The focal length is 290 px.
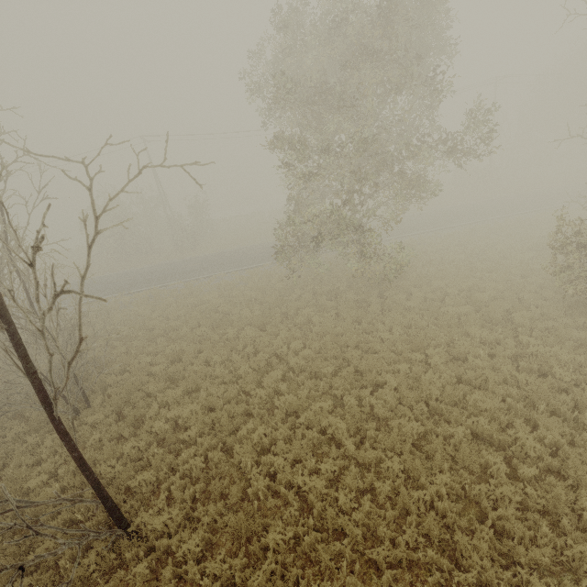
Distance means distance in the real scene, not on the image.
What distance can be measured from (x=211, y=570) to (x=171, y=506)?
209cm

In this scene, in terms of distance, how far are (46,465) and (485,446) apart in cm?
1216

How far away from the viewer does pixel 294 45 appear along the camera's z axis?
13367 mm

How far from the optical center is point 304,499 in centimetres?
693

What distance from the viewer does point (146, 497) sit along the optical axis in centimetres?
754

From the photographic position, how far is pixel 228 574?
5.67m

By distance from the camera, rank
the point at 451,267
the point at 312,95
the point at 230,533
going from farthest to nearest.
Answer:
the point at 451,267, the point at 312,95, the point at 230,533

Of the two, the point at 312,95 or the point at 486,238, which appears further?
the point at 486,238

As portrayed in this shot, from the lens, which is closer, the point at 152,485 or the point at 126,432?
the point at 152,485

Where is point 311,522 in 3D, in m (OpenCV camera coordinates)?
(0.38, 4.84, 6.21)

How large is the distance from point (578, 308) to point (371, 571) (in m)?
11.9

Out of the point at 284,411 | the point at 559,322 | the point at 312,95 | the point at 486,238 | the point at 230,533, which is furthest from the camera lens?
the point at 486,238

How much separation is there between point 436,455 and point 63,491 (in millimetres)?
9965

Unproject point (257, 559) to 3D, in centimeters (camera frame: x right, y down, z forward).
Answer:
(-74, 545, 601)

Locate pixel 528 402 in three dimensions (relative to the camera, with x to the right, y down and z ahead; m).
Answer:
(6.62, 3.06, 8.26)

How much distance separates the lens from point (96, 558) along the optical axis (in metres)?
6.06

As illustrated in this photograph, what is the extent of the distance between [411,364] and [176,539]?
827 cm

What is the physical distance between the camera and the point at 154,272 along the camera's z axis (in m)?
25.8

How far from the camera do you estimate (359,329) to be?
42.4 feet

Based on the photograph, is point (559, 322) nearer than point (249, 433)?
No
